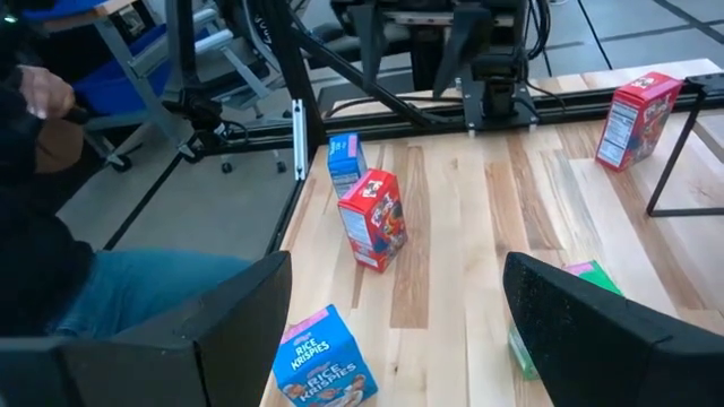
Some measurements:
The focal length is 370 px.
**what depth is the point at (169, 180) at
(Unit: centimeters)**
It's 240.3 centimeters away.

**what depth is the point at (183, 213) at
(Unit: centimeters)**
It's 211.4 centimeters away.

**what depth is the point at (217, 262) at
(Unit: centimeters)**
It's 65.1 centimeters away.

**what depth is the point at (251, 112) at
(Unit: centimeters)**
It's 241.2 centimeters away.

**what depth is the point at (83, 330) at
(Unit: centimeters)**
It's 58.3 centimeters away.

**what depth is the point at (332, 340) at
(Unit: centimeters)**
It's 31.4 centimeters away.

